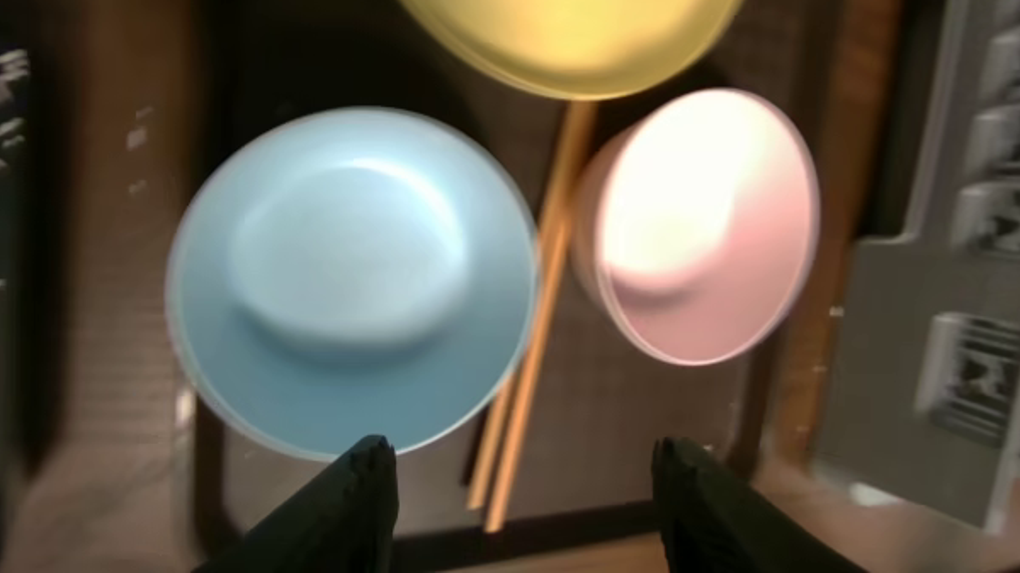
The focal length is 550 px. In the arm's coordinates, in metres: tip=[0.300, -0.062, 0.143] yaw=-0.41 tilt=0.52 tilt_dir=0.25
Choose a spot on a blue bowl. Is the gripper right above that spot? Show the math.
Blue bowl: pixel (352, 274)
Going straight down, the gripper lands at: (372, 298)
Offset right in the image ≈ -0.008 m
Offset up in the image ≈ 0.011 m
Image right, in the arm's axes = (cos(yaw), sin(yaw)) = (cos(-0.41), sin(-0.41)) = (0.917, -0.399)
Image up, in the arm's axes = (-sin(yaw), cos(yaw)) = (0.399, 0.917)
Move = offset right * image right + offset up * image up = -0.008 * (0.917, -0.399) + 0.011 * (0.399, 0.917) = (-0.003, 0.013) m
Goal = tip + move = (0.300, -0.062) + (-0.003, 0.013) = (0.297, -0.049) m
Distance to move = sqrt((-0.003)^2 + 0.013^2) = 0.013 m
Lined up (within 0.02 m)? 0.013 < 0.02, so yes
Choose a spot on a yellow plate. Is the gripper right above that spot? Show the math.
Yellow plate: pixel (578, 29)
Going straight down, the gripper lands at: (372, 298)
Offset right in the image ≈ 0.089 m
Offset up in the image ≈ 0.115 m
Image right, in the arm's axes = (cos(yaw), sin(yaw)) = (cos(-0.41), sin(-0.41)) = (0.917, -0.399)
Image up, in the arm's axes = (-sin(yaw), cos(yaw)) = (0.399, 0.917)
Move = offset right * image right + offset up * image up = 0.089 * (0.917, -0.399) + 0.115 * (0.399, 0.917) = (0.127, 0.070) m
Goal = tip + move = (0.300, -0.062) + (0.127, 0.070) = (0.427, 0.008) m
Distance to move = sqrt(0.127^2 + 0.070^2) = 0.145 m
Lined up (within 0.02 m)? 0.145 >= 0.02, so no
